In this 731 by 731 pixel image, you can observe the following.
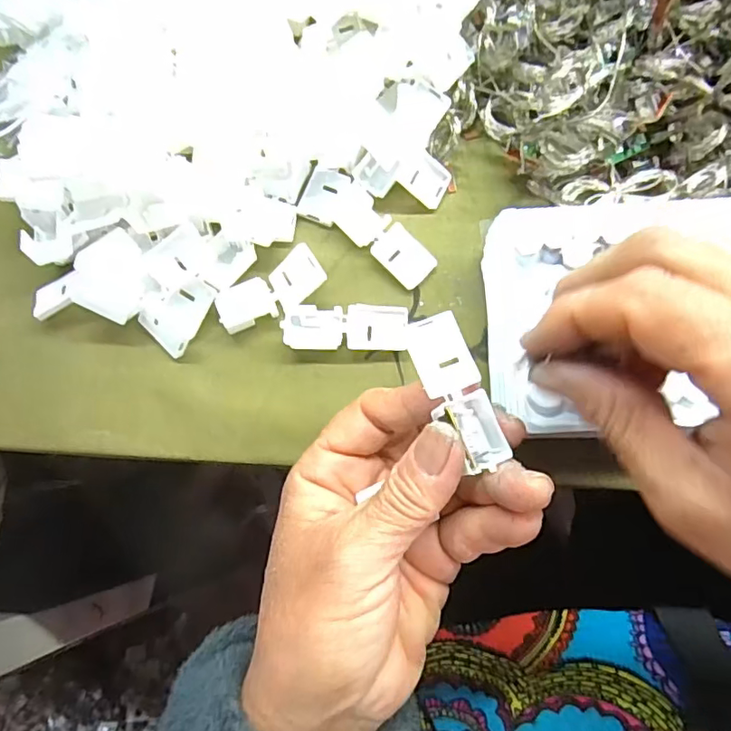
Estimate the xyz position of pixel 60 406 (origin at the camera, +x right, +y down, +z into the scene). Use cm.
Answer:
(-14.1, 1.9, 25.6)

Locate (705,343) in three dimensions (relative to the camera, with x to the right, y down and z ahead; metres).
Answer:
(0.079, -0.005, 0.128)

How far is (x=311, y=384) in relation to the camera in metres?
0.256

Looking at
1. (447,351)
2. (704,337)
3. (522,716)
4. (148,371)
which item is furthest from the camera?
(522,716)

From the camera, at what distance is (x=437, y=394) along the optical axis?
189 millimetres

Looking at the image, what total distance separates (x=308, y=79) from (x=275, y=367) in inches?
5.60

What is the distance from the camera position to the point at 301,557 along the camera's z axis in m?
0.187

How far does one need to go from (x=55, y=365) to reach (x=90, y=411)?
0.096ft

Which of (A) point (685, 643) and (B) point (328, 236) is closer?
(B) point (328, 236)

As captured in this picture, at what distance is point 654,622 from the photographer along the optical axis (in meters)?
0.322

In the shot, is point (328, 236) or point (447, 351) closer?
point (447, 351)

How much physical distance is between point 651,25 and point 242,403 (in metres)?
0.241

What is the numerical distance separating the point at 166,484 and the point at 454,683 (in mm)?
645

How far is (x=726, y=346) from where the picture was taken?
0.413 ft

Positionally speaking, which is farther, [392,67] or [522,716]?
[522,716]

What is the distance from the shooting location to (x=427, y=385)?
0.189 meters

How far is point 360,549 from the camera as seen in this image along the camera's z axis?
17.9 centimetres

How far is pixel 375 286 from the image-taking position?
263 mm

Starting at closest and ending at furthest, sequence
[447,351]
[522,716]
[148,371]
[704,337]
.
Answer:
[704,337]
[447,351]
[148,371]
[522,716]

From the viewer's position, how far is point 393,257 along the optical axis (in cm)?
26.2

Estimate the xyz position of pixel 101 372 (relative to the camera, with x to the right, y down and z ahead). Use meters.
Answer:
(-0.124, 0.003, 0.259)

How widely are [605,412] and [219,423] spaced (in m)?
0.164

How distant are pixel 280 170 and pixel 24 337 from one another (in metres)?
0.147
